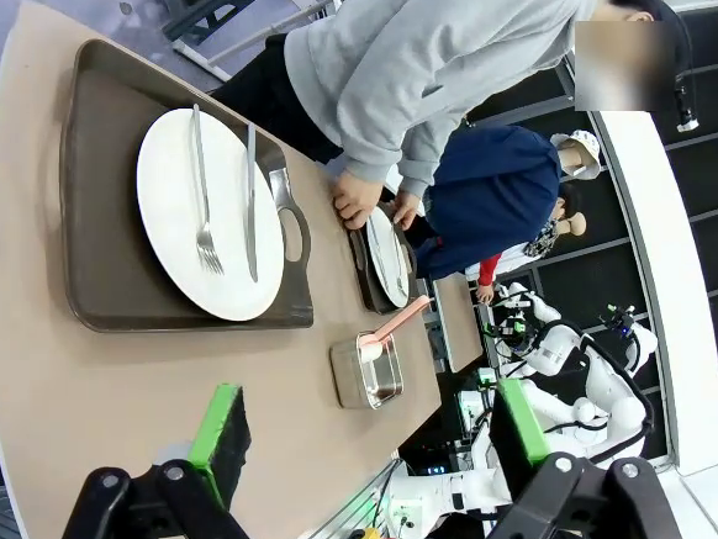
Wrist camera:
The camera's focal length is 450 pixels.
Input: Estimate the camera's range to the table at (120, 386).
A: 721 millimeters B: 1552 millimeters C: 335 millimeters
Output: C
Input: How much larger is the depth of pixel (672, 271) than that of pixel (21, 492)?
A: 5948 millimeters B: 3111 millimeters
Output: B
Input: What distance separates pixel (9, 130) from the camera?
A: 177 millimeters B: 273 millimeters C: 115 millimeters D: 421 millimeters
Output: B
Input: From the camera's point of view, which is nearer: pixel (462, 489) or pixel (242, 320)?
A: pixel (242, 320) B: pixel (462, 489)
Output: A
